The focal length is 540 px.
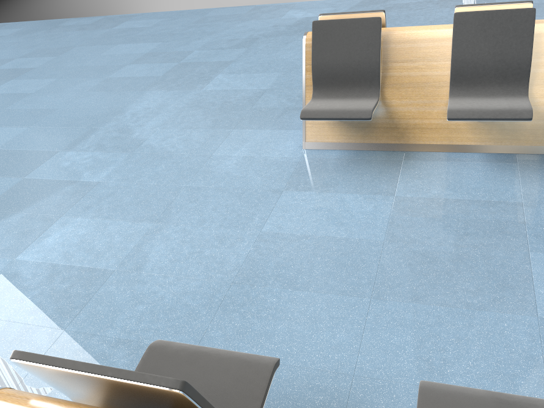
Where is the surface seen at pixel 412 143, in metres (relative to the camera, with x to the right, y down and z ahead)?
(1.01, -0.44, 3.93)

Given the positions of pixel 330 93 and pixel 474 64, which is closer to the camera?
pixel 474 64

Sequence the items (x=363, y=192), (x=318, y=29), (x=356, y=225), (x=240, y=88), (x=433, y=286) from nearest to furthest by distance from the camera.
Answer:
(x=433, y=286)
(x=356, y=225)
(x=363, y=192)
(x=318, y=29)
(x=240, y=88)

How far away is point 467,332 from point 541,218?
3.43 ft

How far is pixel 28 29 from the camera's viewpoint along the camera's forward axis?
32.5ft

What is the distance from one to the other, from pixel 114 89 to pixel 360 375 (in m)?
4.85

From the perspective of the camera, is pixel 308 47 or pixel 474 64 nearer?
pixel 474 64

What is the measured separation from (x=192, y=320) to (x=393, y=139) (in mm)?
2097

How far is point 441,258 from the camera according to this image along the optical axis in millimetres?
2865

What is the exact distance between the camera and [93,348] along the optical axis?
2597 mm

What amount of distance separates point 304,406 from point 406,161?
215 centimetres

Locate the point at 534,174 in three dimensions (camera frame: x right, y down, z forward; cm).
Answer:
(166, -19, 347)

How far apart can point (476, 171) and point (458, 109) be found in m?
0.44

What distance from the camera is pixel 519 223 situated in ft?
9.99

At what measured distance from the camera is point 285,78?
18.7 ft

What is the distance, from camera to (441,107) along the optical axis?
3824mm

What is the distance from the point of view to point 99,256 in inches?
129

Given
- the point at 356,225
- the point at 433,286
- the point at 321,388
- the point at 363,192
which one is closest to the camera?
the point at 321,388

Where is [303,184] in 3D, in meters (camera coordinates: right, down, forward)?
(0.22, -0.13, 3.72)

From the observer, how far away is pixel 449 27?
3.74 meters

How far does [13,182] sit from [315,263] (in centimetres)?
275

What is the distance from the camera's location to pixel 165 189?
3.91m

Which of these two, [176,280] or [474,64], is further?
[474,64]
